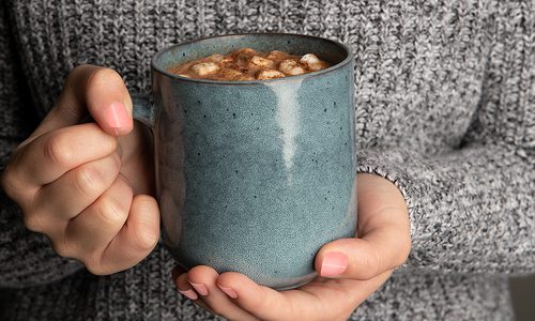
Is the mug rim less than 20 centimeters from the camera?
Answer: nope
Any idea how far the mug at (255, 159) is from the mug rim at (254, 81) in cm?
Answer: Measured in 3D, the distance from the mug at (255, 159) to the mug rim at (254, 81) is 3.3 centimeters.
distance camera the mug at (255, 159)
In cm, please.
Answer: The mug at (255, 159) appears at a camera distance of 43.3 centimeters.
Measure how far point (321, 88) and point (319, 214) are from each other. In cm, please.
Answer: The distance of point (321, 88) from point (319, 214) is about 5.6 centimeters.
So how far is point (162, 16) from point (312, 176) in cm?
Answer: In the real scene, point (162, 16) and point (312, 176) are separated by 18.1 centimeters, point to point.
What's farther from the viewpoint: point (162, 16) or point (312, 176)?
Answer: As for point (162, 16) and point (312, 176), the farther away is point (162, 16).
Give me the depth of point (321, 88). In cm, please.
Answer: Point (321, 88) is at a depth of 43.4 centimeters.
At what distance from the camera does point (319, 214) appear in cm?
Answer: Point (319, 214) appears at a camera distance of 45.2 centimeters.
